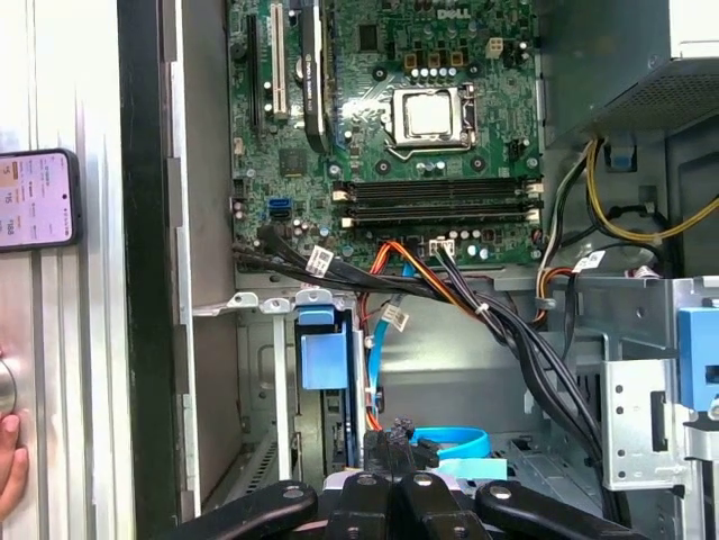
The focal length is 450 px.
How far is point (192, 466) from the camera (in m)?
0.202
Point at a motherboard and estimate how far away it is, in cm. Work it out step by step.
Location: (393, 114)
Opposite edges: (231, 133), (537, 133)
Apparent span = 537 - 231 = 306 px
True span ≈ 24.4 cm
Depth = focal length · true span / apparent span = 450 · 24.4 / 306 = 35.9 cm
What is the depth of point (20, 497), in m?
0.368
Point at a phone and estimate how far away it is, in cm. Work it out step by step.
Location: (37, 199)
Opposite edges: (35, 151), (42, 247)
Apparent span = √((42 - 35)² + (247 - 151)²) = 96 px
True span ≈ 7.9 cm
Depth = focal length · true span / apparent span = 450 · 7.9 / 96 = 37.0 cm
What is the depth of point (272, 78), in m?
0.349
